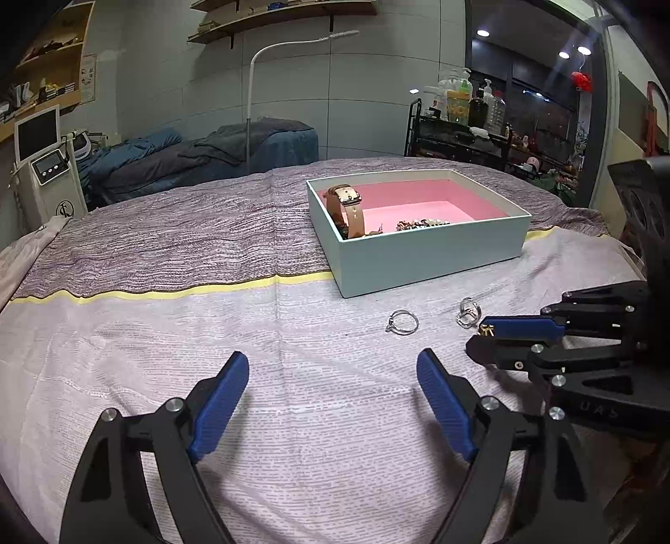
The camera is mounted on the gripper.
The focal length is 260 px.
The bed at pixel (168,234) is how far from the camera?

approx. 28.2 cm

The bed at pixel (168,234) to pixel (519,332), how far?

approx. 37.8 cm

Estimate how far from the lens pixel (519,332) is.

approx. 12.7 cm

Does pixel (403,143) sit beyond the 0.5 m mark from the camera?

yes

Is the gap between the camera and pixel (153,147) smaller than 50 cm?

no

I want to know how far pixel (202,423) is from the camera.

approx. 6.5 cm

